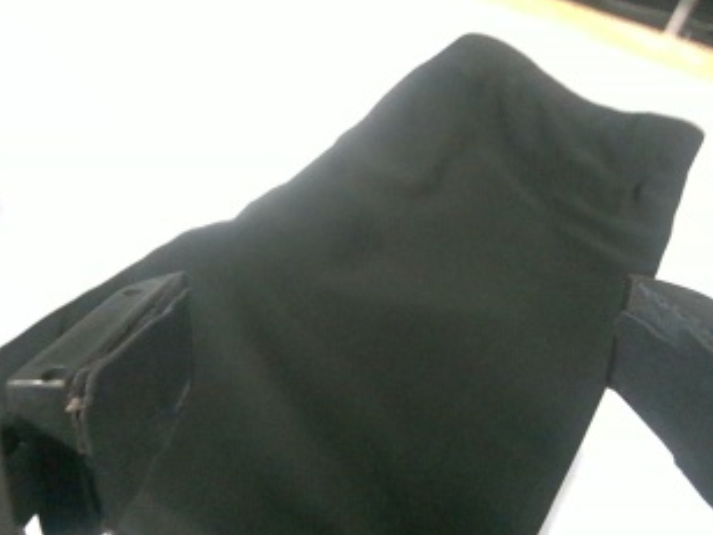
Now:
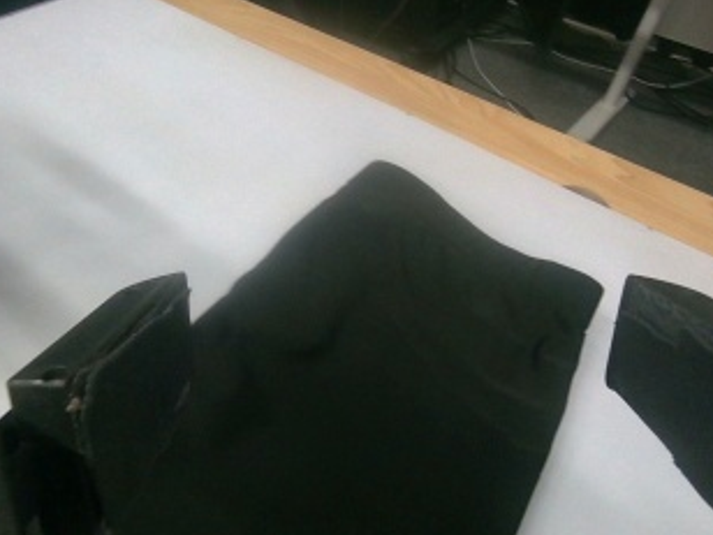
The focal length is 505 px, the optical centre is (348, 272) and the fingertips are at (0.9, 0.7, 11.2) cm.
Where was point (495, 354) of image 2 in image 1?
[597, 193]
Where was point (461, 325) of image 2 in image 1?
[561, 170]
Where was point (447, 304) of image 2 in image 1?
[546, 152]
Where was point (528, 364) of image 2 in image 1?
[631, 201]
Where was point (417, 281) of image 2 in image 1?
[516, 133]
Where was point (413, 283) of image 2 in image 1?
[511, 135]
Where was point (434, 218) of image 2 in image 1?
[528, 80]
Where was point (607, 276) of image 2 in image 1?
[707, 120]
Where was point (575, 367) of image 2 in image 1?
[678, 202]
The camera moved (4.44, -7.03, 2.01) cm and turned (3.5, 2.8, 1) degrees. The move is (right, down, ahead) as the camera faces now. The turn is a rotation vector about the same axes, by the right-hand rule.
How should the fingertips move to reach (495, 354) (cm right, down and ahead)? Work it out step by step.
In image 1: (597, 193)
Lens distortion: small
Without the rotation = (597, 193) rotated by (-3.5, -2.8, -1) degrees = (564, 222)
Shift in y = 222 - 354 = -132 px
Pixels from centre = 222 - 272 = -50 px
Depth = (focal length * move down - pixels from centre * move ahead) / shift = (505 * (-7.03) - (-50) * 2.01) / (-132) = (-3550.15 - (-100.5)) / (-132) = -3449.65 / (-132) = 26.1 cm
Right of the camera = (x - centre x) * depth / focal length = (495 - 348) * 26.1 / 505 = 7.6 cm
Down from the camera = (y - centre y) * depth / focal length = (354 - 272) * 26.1 / 505 = 4.2 cm
From the fingertips = (right, down, depth) - fingertips = (7.6, 4.2, 26.1) - (0.9, 0.7, 11.2) = (6.7, 3.5, 14.9) cm
Between the fingers? no
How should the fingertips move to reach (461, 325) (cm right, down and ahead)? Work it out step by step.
In image 1: (561, 170)
Lens distortion: small
Without the rotation = (561, 170) rotated by (-3.5, -2.8, -1) degrees = (529, 200)
Shift in y = 200 - 325 = -125 px
Pixels from centre = 200 - 272 = -72 px
Depth = (focal length * move down - pixels from centre * move ahead) / shift = (505 * (-7.03) - (-72) * 2.01) / (-125) = (-3550.15 - (-144.72)) / (-125) = -3405.43 / (-125) = 27.2 cm
Right of the camera = (x - centre x) * depth / focal length = (461 - 348) * 27.2 / 505 = 6.1 cm
Down from the camera = (y - centre y) * depth / focal length = (325 - 272) * 27.2 / 505 = 2.9 cm
From the fingertips = (right, down, depth) - fingertips = (6.1, 2.9, 27.2) - (0.9, 0.7, 11.2) = (5.2, 2.2, 16.0) cm
Between the fingers? no
